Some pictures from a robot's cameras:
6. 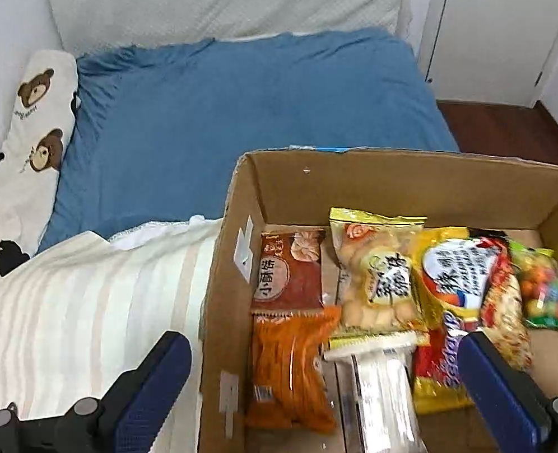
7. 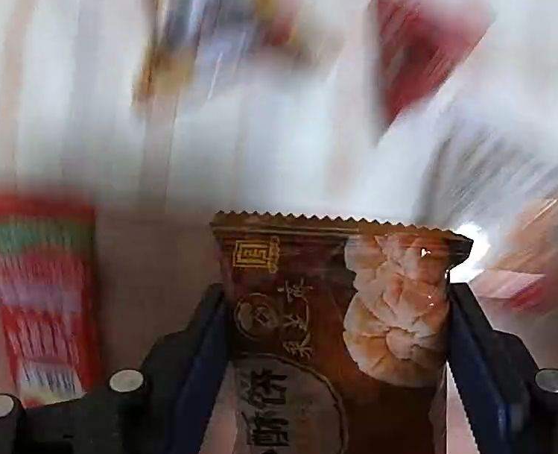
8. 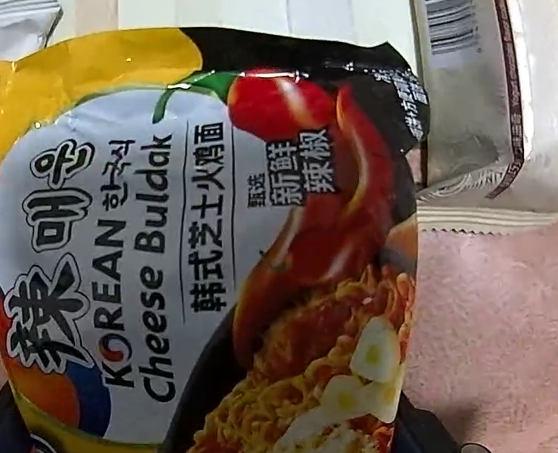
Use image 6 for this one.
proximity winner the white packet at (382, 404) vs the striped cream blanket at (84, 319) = the white packet
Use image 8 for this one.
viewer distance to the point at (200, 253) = 6 centimetres
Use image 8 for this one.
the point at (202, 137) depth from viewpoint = 7 centimetres
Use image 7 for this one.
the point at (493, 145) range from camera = 18 centimetres
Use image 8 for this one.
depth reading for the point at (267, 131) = 7 centimetres
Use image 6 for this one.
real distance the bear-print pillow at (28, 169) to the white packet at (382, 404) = 112 centimetres
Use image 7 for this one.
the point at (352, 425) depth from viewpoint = 10 centimetres
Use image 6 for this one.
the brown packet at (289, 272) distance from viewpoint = 31 centimetres
